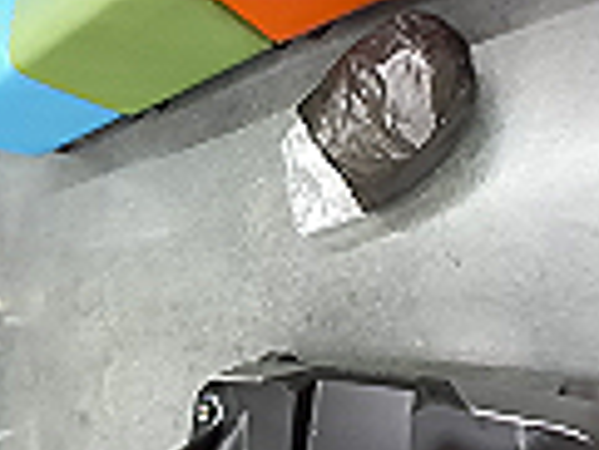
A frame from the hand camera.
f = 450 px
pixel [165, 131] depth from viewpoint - 147 cm
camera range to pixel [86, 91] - 124 cm
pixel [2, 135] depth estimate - 155 cm
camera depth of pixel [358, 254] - 98 cm
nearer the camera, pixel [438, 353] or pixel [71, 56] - pixel [438, 353]
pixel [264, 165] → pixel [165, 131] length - 47 cm
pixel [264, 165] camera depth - 118 cm
